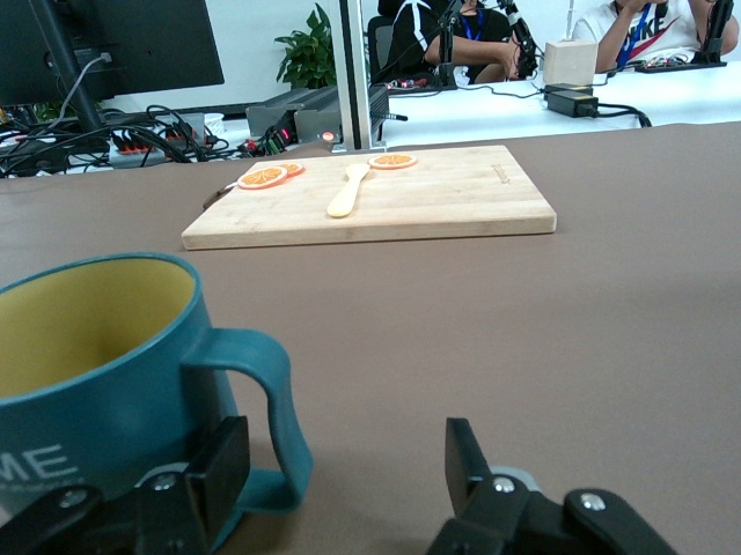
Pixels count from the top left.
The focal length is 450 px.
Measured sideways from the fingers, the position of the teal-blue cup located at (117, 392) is 5.6cm to the left.
